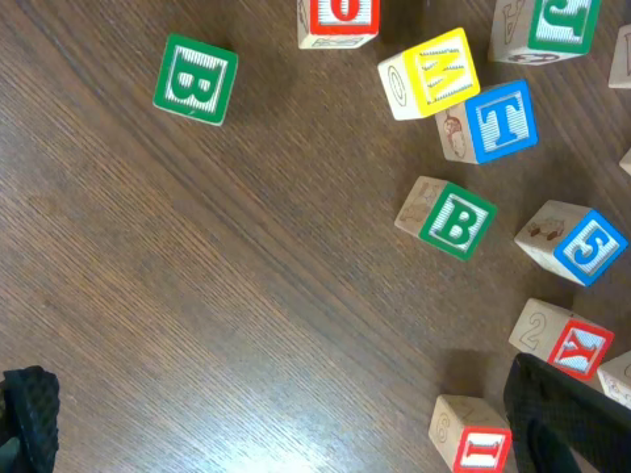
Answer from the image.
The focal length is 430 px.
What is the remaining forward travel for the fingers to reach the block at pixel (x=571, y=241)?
approximately 119 millimeters
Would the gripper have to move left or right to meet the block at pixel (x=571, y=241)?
right
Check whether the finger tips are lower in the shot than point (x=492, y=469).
no
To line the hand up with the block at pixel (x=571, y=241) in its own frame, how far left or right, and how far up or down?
right: 152 millimeters and down: 23 millimeters
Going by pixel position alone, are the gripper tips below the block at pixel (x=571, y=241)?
yes
